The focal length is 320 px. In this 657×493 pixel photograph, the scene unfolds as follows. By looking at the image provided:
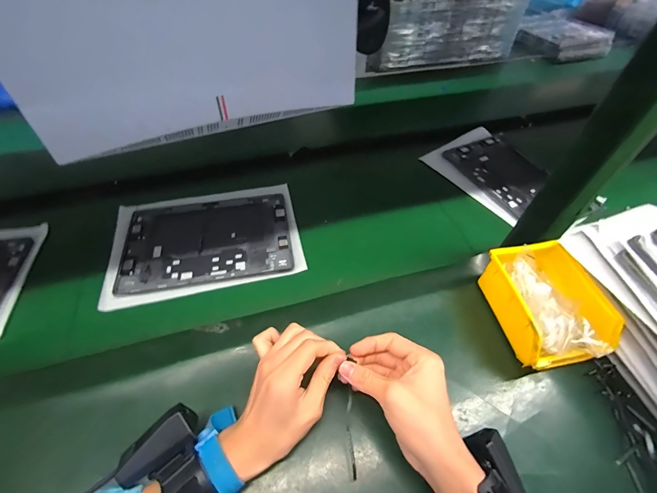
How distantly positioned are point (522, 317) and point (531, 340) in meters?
0.028

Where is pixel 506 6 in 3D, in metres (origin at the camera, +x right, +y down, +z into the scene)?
(0.491, -0.663, 0.872)

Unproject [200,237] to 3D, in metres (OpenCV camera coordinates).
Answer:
(-0.207, -0.015, 0.511)

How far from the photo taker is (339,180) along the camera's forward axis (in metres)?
0.733

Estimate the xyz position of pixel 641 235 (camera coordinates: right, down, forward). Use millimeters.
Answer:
(364, -12, 368)

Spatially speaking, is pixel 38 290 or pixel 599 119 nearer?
pixel 599 119

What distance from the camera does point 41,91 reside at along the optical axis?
434 mm

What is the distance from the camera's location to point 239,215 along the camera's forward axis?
0.545 metres

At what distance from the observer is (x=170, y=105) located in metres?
0.526

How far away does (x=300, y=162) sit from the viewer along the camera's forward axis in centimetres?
66.5

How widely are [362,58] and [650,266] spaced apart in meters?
0.788

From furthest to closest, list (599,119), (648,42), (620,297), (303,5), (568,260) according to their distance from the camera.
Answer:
1. (303,5)
2. (568,260)
3. (620,297)
4. (599,119)
5. (648,42)

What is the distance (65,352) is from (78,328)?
32 millimetres

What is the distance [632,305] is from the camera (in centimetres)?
35.6

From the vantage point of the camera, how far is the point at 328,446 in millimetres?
346

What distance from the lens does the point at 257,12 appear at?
465 millimetres

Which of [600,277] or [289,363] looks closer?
[289,363]

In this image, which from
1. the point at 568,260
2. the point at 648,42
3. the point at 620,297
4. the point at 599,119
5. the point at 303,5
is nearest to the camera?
the point at 648,42

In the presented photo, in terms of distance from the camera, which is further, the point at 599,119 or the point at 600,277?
the point at 600,277

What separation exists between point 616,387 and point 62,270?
2.499ft

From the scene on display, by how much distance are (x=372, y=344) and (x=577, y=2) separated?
1.489 metres

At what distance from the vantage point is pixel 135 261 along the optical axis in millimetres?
477

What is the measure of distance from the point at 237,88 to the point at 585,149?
0.509 meters
